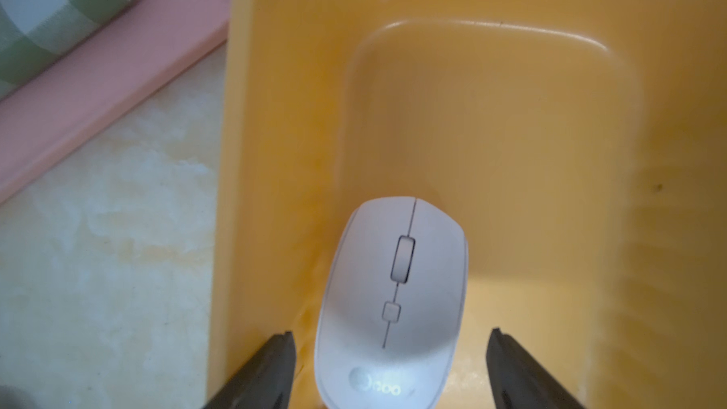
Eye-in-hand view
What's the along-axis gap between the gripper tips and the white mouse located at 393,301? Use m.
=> Estimated 0.012 m.
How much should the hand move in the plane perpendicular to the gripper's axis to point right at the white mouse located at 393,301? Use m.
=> You'd go 0.004 m right and 0.005 m up.
